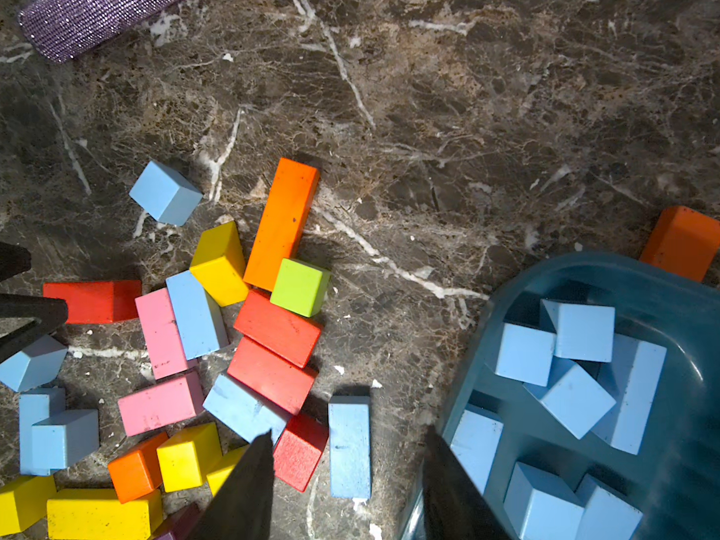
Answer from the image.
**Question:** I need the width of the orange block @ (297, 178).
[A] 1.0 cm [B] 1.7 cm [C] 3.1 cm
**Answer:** C

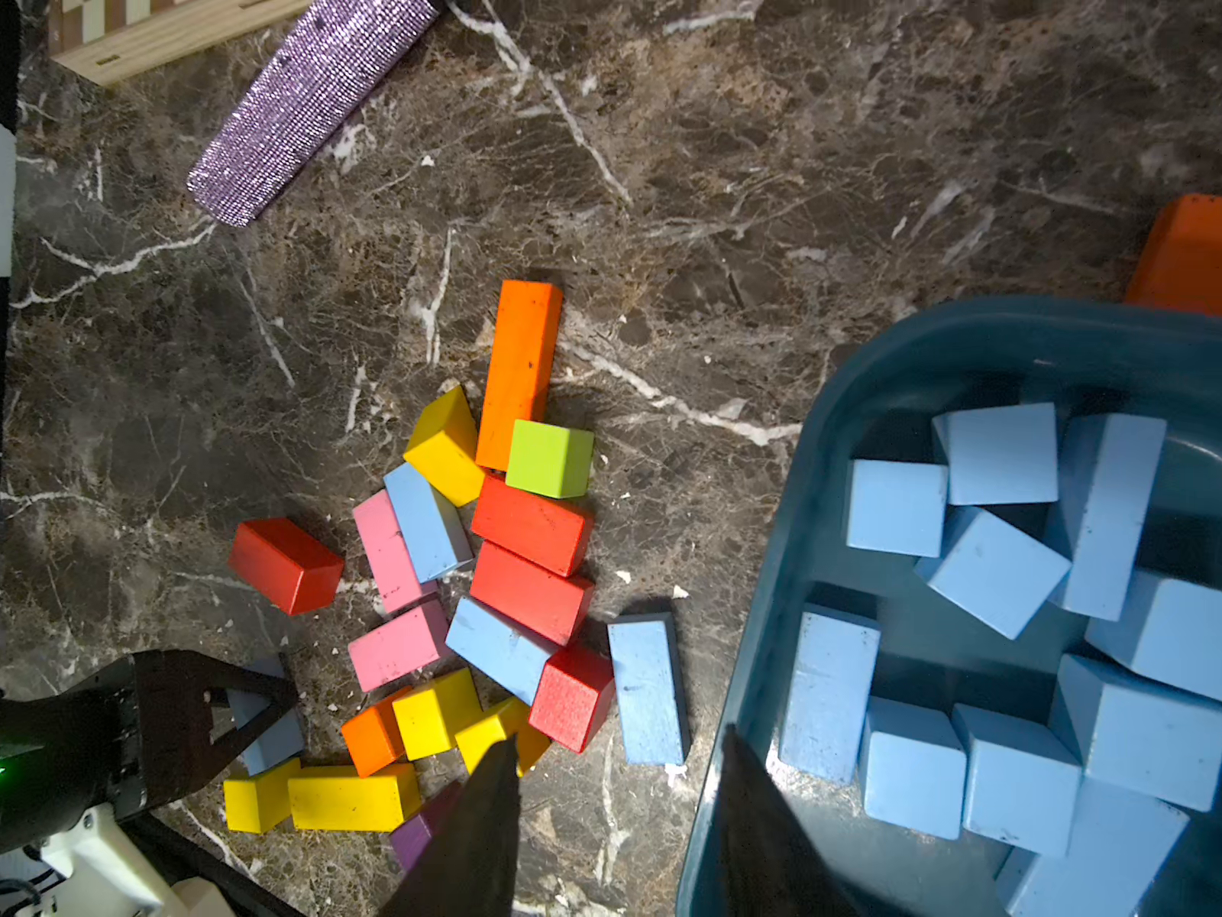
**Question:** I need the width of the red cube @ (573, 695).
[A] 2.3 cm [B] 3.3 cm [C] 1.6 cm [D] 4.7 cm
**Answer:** B

